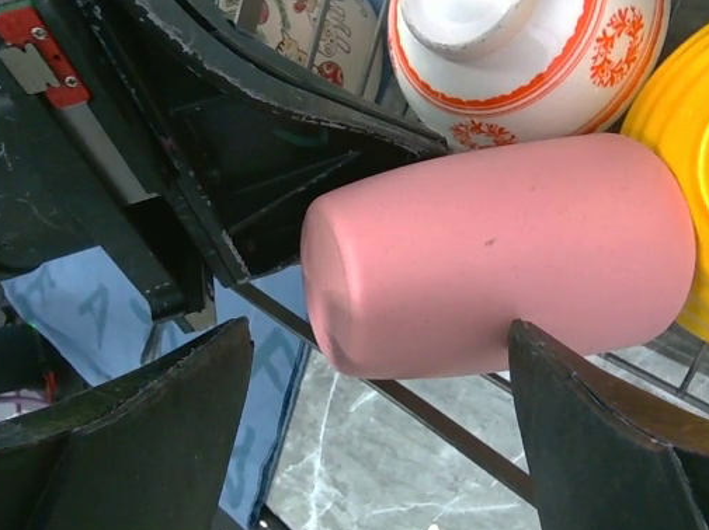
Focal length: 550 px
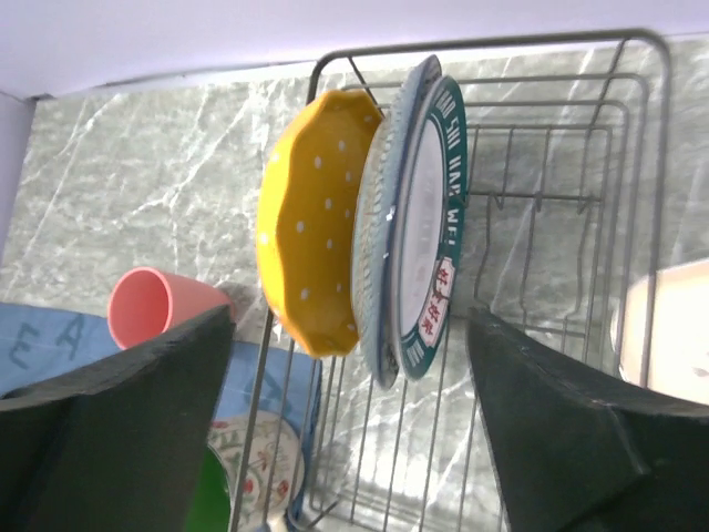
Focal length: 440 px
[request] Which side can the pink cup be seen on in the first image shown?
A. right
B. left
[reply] A
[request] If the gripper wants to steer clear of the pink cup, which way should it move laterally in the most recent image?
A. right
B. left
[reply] A
